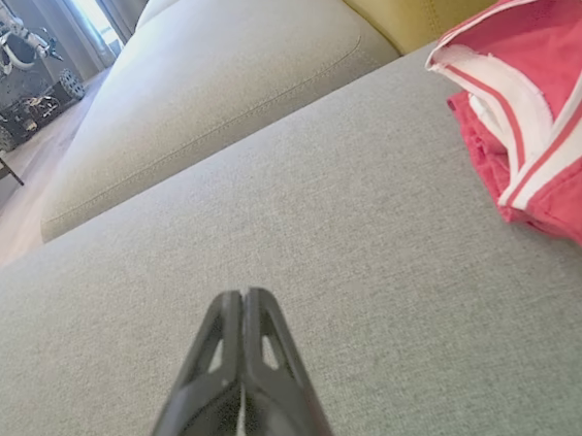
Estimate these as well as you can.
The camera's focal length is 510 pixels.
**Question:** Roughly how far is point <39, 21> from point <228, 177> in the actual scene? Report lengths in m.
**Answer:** 3.790 m

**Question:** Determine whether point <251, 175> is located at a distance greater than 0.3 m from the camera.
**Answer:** yep

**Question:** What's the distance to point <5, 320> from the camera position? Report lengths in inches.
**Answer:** 15.4 in

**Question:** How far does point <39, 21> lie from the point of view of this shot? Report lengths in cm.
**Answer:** 350.6 cm

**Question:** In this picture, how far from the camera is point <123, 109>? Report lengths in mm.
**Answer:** 824 mm

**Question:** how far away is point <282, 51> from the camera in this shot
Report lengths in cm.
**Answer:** 69.4 cm

